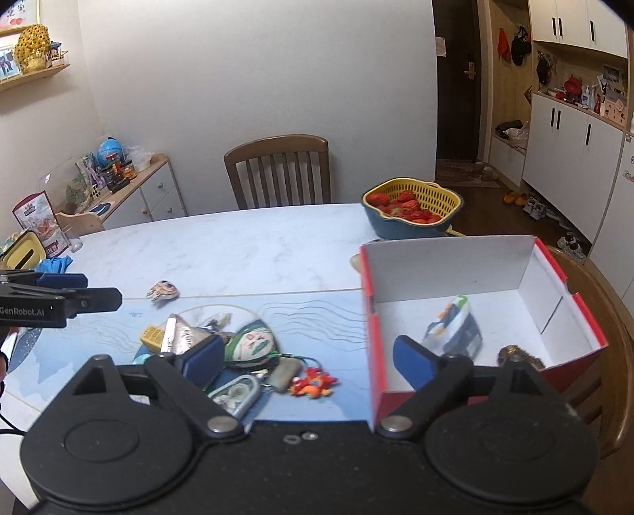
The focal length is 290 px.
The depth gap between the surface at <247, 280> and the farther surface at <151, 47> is 37.6cm.
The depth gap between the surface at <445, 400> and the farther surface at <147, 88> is 95.5cm.
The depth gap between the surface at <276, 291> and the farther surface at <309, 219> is 16.1cm.
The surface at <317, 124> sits 117.8cm from the camera.
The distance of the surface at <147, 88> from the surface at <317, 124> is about 82.6cm.
